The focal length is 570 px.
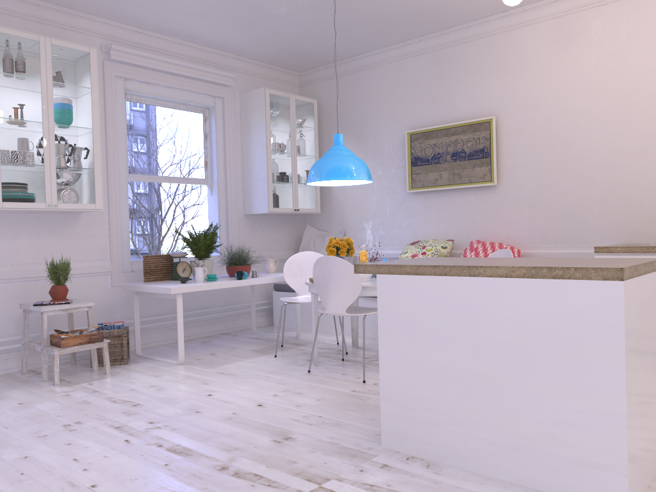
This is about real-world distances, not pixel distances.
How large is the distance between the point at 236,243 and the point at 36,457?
364 cm

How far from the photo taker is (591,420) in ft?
6.57

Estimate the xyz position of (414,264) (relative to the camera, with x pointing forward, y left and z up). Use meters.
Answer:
(2.47, -0.37, -0.08)

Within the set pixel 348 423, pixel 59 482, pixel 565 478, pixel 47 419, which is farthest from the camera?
pixel 47 419

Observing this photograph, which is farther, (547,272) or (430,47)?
(430,47)

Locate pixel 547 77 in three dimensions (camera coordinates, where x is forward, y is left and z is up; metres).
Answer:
(4.92, -1.90, 1.46)

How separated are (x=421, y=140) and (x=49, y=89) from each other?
3.35m

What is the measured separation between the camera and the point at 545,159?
4.96 m

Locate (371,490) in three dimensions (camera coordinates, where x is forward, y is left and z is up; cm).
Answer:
(218, -17, -94)

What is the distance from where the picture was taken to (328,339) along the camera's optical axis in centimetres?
534

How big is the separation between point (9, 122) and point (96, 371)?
193 centimetres

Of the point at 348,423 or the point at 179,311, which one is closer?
the point at 348,423

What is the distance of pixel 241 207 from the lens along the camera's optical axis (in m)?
6.18

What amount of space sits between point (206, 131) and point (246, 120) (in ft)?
1.45

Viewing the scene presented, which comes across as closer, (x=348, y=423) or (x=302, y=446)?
(x=302, y=446)

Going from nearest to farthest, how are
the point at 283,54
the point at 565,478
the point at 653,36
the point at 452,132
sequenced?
the point at 565,478
the point at 653,36
the point at 452,132
the point at 283,54

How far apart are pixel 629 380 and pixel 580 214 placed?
10.2 ft

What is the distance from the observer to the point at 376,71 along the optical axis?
6.12m

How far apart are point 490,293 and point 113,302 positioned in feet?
12.5

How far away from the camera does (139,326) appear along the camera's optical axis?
490 centimetres

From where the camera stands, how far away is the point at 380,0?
4747 millimetres

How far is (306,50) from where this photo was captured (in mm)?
5964

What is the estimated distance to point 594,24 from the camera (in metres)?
4.65
